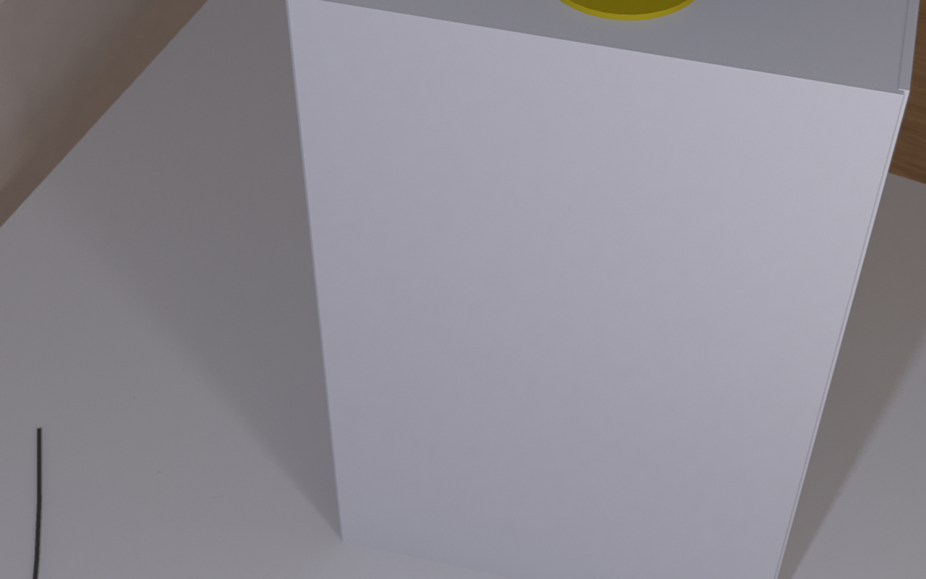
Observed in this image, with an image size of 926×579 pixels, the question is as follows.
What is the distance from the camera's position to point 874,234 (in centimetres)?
151.7

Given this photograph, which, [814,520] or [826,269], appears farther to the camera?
[814,520]

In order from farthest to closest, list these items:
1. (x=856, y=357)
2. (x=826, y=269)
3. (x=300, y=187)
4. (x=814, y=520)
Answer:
(x=300, y=187) > (x=856, y=357) > (x=814, y=520) > (x=826, y=269)

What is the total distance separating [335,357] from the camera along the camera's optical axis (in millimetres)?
1125

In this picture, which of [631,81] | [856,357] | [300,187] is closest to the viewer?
[631,81]

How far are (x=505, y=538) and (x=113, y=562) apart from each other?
30.8cm

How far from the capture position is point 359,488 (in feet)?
4.065

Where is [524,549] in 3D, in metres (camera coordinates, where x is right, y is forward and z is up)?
(0.046, 1.245, -0.195)

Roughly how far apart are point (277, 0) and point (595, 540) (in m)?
0.772

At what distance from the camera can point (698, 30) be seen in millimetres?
873

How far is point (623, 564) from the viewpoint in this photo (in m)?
1.227

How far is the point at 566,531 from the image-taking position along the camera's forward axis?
1.213 meters

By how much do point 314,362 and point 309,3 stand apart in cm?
57.1

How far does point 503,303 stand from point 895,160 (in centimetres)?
168.0

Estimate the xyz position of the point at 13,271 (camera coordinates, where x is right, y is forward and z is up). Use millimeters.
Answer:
(-403, 1488, 17)

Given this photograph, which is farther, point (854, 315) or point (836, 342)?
point (854, 315)

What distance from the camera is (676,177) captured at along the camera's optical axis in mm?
922

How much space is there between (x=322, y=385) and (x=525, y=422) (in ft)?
1.054

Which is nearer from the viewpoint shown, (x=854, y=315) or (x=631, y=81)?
(x=631, y=81)

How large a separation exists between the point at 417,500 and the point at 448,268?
26.6 cm

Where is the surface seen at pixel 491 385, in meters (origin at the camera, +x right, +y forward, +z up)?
(0.019, 1.104, -0.064)

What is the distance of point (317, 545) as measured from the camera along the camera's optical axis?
1.300 metres

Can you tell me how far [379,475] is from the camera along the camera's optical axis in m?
1.219
